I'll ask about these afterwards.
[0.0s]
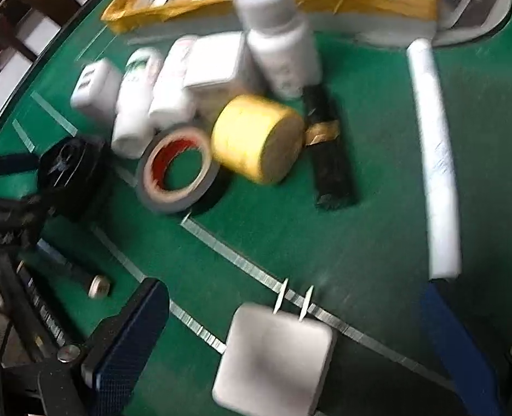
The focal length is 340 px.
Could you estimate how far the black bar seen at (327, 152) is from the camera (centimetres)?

16.7 cm.

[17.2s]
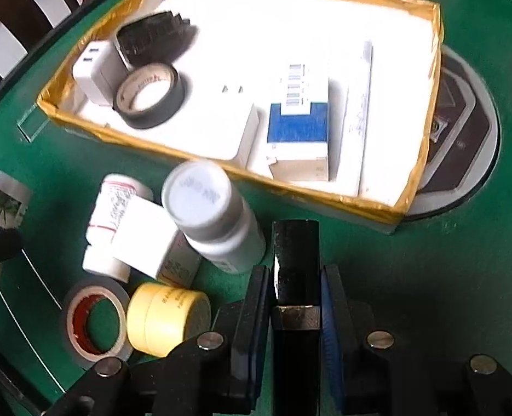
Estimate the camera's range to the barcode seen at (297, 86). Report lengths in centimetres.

19.3 cm.

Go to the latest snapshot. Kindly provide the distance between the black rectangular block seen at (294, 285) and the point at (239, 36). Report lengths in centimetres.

23.7 cm.

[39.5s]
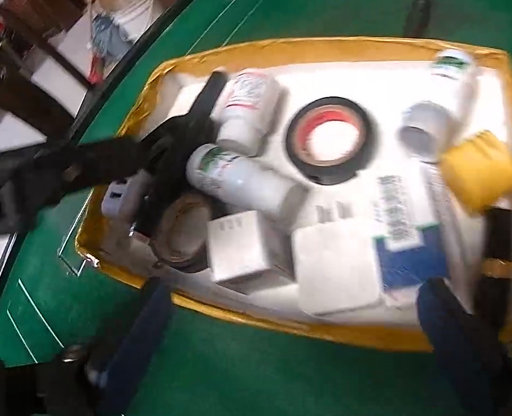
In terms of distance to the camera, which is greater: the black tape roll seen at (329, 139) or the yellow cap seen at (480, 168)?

The black tape roll.

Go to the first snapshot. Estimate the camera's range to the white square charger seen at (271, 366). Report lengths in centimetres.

13.5 cm.

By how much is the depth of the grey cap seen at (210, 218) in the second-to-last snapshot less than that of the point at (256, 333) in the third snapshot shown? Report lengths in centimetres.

7.4 cm.

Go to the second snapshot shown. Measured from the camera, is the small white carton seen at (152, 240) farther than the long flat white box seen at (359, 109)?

No.

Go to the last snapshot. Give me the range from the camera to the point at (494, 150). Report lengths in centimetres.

13.9 cm.

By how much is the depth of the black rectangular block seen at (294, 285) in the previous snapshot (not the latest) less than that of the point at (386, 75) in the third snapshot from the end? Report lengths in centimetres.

7.6 cm.

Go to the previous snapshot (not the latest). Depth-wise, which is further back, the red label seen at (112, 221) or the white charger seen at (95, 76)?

The white charger.

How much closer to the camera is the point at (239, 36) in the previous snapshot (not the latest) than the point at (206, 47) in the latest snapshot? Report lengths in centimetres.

7.9 cm.

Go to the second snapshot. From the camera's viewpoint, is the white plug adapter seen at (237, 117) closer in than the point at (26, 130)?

Yes.

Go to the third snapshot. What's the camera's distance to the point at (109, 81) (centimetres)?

38.1 cm.

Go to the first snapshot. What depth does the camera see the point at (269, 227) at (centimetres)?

18.2 cm.

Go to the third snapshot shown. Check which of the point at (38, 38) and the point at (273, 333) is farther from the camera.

The point at (38, 38).

